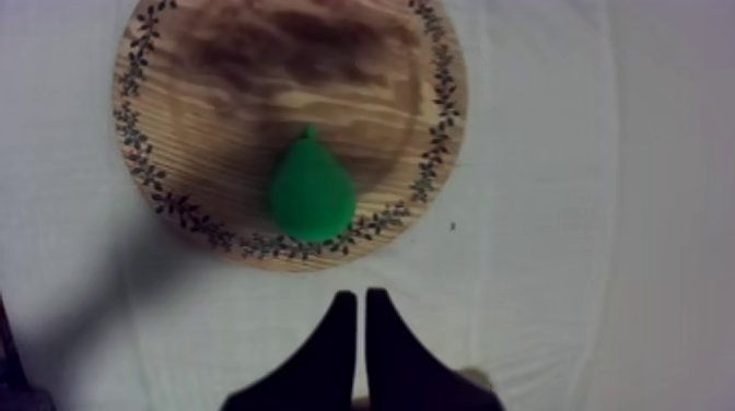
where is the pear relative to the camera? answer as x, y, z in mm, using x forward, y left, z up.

(289, 46, 2)

